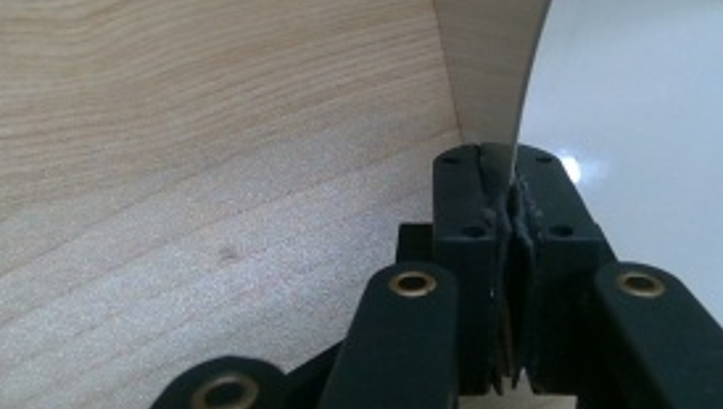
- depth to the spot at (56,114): 125 mm
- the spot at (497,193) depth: 86 mm
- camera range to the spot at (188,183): 118 mm
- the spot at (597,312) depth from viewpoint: 66 mm
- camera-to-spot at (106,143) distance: 122 mm
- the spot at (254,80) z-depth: 130 mm
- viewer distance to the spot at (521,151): 94 mm
